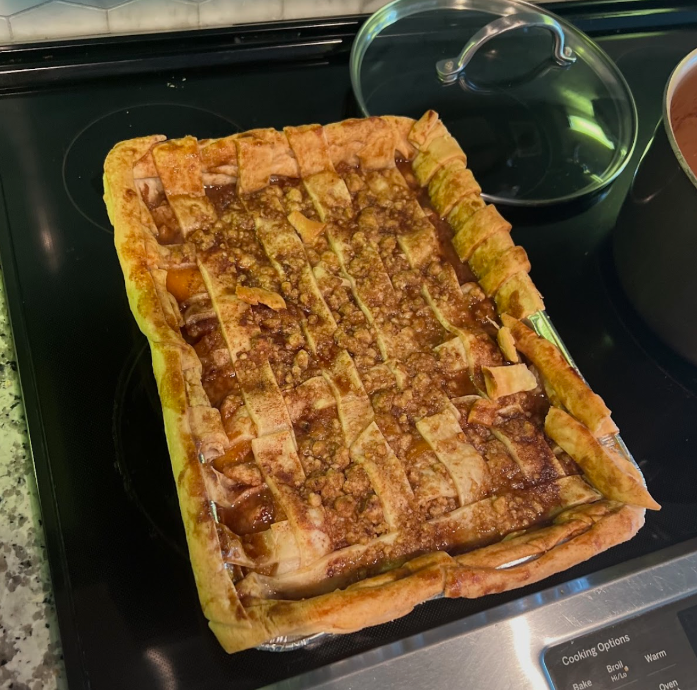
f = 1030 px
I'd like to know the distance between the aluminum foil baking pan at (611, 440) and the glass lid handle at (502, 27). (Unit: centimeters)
35.1 centimetres
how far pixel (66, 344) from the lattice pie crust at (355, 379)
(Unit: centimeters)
20.3 centimetres
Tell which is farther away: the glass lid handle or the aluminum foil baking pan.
The glass lid handle
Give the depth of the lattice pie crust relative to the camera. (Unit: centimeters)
66.4 centimetres
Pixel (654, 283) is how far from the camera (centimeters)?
73.9 centimetres
